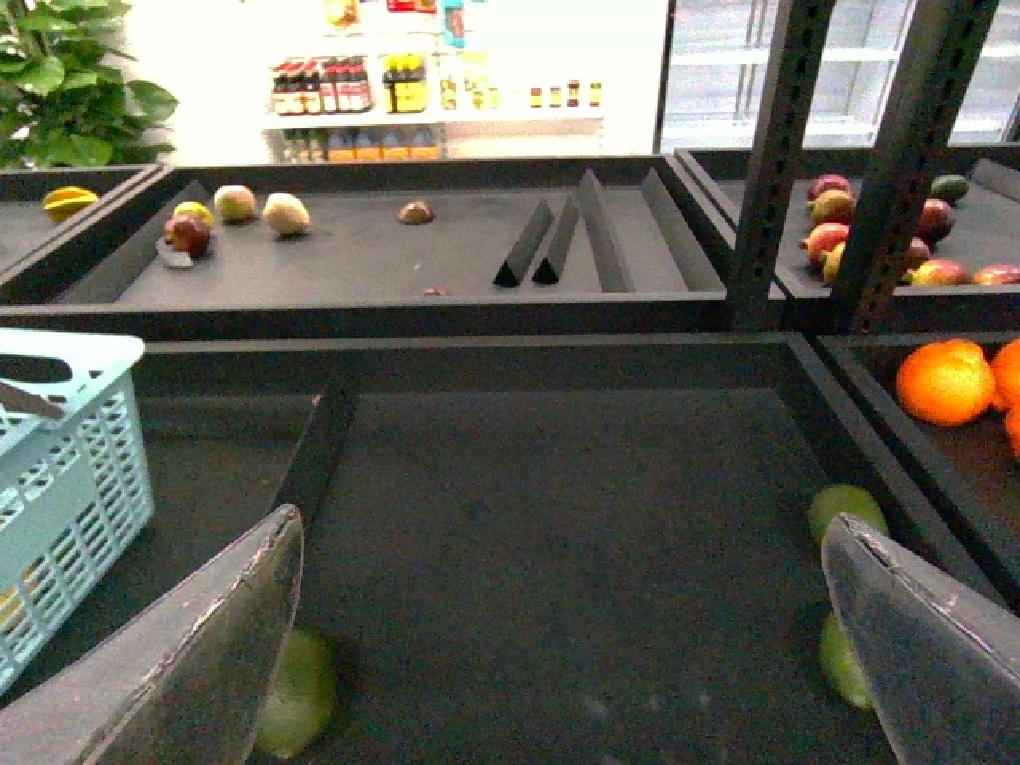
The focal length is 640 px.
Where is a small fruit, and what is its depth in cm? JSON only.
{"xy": [947, 378], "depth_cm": 73.4}
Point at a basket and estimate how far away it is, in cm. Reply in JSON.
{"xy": [75, 490], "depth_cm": 52.8}
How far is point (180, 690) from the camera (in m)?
0.07
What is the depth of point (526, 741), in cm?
47.4
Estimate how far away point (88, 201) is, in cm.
139.6
